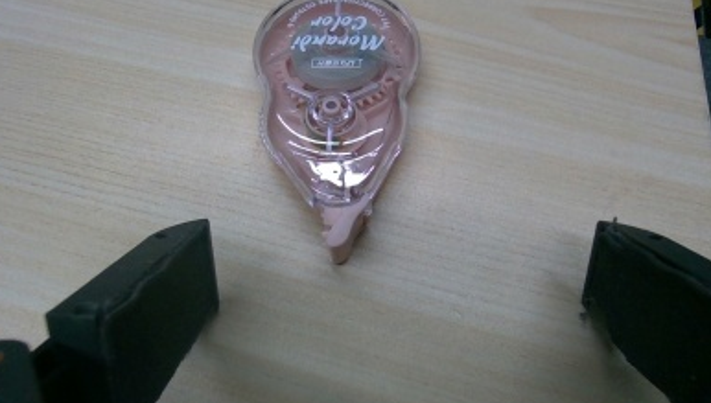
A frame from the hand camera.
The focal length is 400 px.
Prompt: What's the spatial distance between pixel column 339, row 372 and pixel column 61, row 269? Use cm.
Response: 7.8

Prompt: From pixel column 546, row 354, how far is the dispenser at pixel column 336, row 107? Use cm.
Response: 8.2

